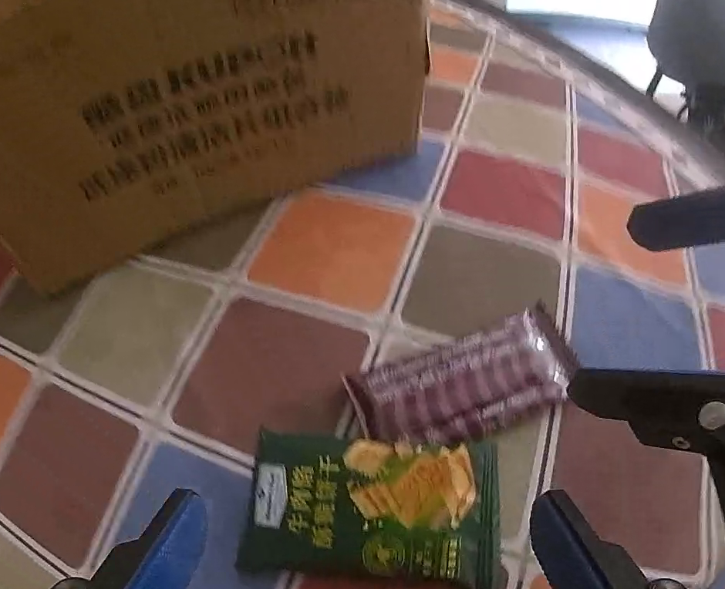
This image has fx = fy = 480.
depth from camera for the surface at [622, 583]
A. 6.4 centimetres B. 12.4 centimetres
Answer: A
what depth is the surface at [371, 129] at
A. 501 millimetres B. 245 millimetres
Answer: B
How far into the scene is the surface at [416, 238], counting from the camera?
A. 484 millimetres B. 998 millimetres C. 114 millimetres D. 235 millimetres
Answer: D
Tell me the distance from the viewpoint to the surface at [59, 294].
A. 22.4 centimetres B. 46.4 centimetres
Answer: A
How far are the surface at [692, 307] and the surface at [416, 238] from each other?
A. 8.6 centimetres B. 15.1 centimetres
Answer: B
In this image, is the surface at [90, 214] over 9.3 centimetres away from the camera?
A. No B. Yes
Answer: B
